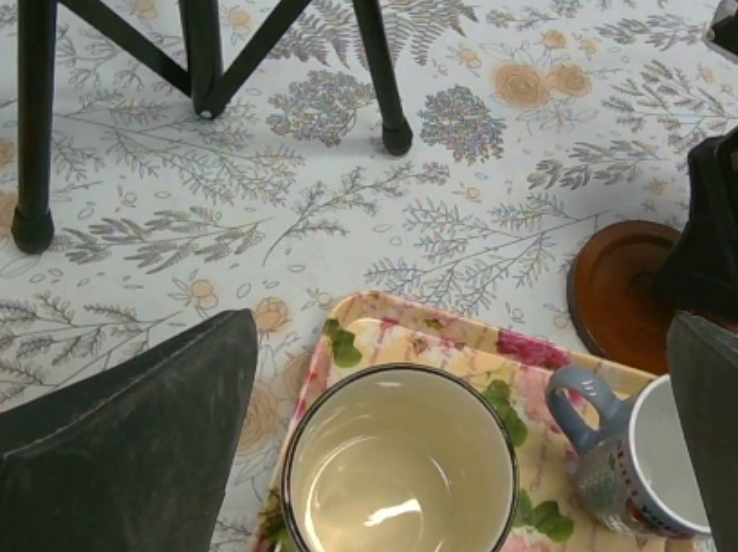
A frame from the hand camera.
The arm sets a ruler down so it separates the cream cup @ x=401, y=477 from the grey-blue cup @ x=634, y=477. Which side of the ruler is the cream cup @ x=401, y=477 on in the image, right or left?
left

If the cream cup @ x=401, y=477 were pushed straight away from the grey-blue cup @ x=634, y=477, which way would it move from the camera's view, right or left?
left

